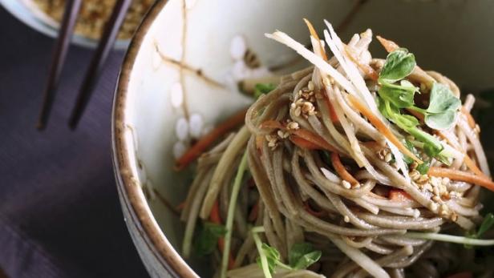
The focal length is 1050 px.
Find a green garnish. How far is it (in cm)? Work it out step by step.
Pixel: (405, 99)
Edge pixels: (386, 59), (448, 163)
Size in the image = √((448 - 386)² + (163 - 59)²) = 121 px
True size ≈ 4.3 cm
Distance from the camera = focal length · true size / size in the image = 1050 · 4.3 / 121 = 37.3 cm
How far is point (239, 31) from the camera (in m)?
0.45
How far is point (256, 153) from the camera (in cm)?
39.5
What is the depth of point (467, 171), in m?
0.40
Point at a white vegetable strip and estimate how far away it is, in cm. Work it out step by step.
Pixel: (361, 89)
Edge pixels: (325, 20), (409, 180)
Size in the image = √((409 - 325)² + (180 - 20)²) = 181 px
True size ≈ 6.3 cm
Distance from the camera = focal length · true size / size in the image = 1050 · 6.3 / 181 = 36.5 cm
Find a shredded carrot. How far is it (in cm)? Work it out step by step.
Pixel: (382, 127)
Edge pixels: (348, 95), (421, 163)
Size in the image = √((421 - 348)² + (163 - 95)²) = 100 px
True size ≈ 3.5 cm
Distance from the camera = focal length · true size / size in the image = 1050 · 3.5 / 100 = 36.8 cm
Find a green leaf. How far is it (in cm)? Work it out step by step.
Pixel: (441, 107)
Edge pixels: (439, 129), (443, 85)
Size in the image = √((443 - 439)² + (129 - 85)²) = 44 px
True size ≈ 1.6 cm
Distance from the camera = focal length · true size / size in the image = 1050 · 1.6 / 44 = 38.2 cm
